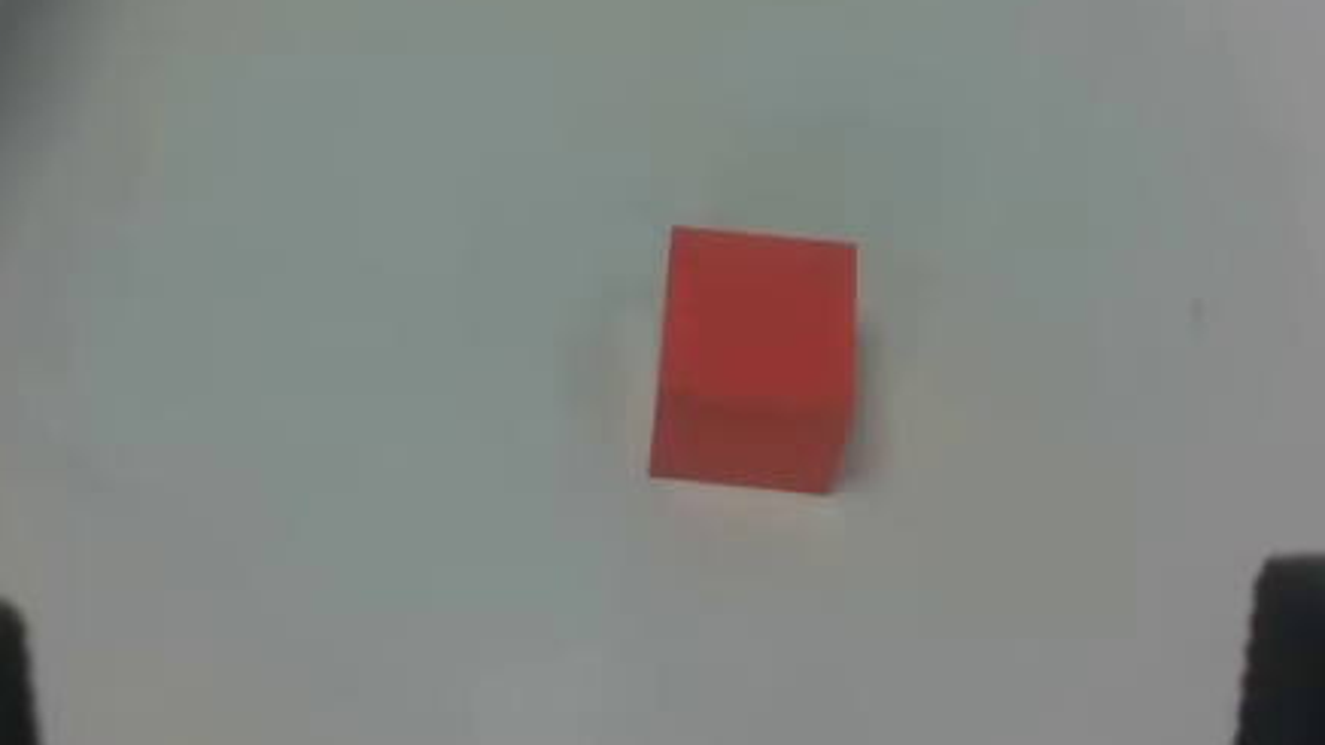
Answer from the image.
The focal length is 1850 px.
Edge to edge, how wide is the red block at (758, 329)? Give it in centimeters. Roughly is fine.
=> 4
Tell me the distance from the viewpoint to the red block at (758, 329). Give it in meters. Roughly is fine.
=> 0.38
